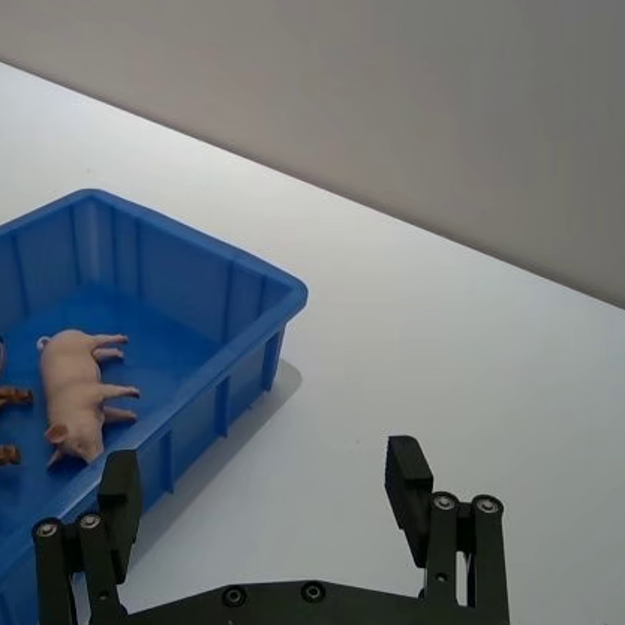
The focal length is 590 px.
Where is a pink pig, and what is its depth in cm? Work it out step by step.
Location: (74, 387)
Edge pixels: (47, 398), (138, 391)
Span in the image = sqrt((138 - 47)^2 + (398 - 391)^2) = 91 px
True span: about 4.9 cm
Distance = focal length * true span / span in the image = 590 * 4.9 / 91 = 31.8 cm
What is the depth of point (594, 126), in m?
0.445
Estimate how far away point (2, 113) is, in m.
0.674
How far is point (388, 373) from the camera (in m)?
0.396
